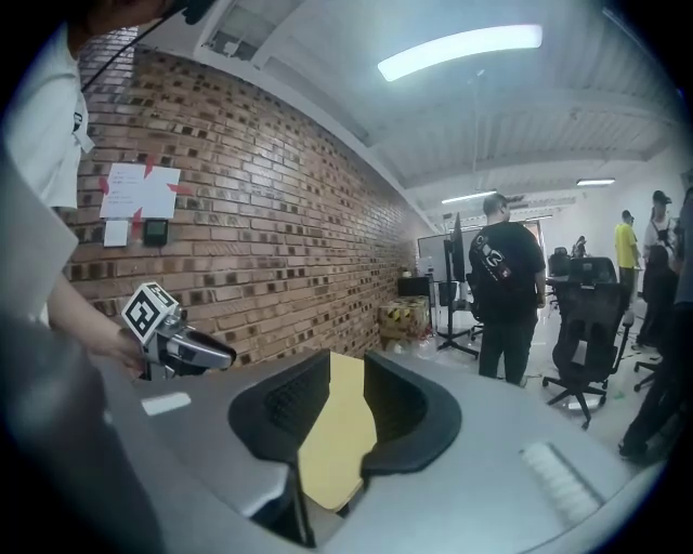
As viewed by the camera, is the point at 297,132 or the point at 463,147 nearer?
the point at 297,132

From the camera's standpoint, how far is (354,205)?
1.413m

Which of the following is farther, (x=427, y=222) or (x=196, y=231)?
(x=427, y=222)

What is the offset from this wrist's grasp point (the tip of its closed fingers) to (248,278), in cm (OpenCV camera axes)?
(-43.2, -1.9, 56.2)

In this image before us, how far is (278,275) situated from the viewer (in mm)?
796

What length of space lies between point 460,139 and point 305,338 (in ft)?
10.036

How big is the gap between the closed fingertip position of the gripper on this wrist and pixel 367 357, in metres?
0.022

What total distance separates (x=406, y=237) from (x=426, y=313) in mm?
1419

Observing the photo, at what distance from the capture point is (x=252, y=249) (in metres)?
0.695

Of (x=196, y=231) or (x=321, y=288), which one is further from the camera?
(x=321, y=288)

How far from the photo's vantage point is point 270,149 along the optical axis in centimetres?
76.5

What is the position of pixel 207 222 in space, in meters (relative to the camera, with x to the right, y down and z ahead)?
(-0.566, -0.199, 0.534)

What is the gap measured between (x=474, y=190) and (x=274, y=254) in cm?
418.5

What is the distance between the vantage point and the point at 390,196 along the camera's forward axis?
2210mm

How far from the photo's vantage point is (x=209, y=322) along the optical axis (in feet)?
1.698

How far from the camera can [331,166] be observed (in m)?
1.200

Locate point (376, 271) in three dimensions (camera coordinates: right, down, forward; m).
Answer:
(0.297, -0.001, 1.626)

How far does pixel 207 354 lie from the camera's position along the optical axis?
191 millimetres

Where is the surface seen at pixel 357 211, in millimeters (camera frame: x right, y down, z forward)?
(103, -547, 1448)

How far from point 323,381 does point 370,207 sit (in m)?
1.769

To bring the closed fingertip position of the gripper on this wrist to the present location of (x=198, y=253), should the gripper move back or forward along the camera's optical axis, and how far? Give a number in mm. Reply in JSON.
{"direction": "forward", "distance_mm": 401}

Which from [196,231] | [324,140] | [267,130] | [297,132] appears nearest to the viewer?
[196,231]

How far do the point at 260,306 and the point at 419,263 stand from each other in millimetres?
2590

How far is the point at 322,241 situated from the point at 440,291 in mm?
2452

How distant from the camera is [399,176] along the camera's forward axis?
108.47 inches

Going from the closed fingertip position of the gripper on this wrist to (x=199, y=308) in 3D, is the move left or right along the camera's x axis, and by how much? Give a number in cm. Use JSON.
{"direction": "left", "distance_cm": 55.5}

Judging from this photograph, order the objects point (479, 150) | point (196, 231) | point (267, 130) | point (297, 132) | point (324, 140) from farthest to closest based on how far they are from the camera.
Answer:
point (479, 150), point (324, 140), point (297, 132), point (267, 130), point (196, 231)
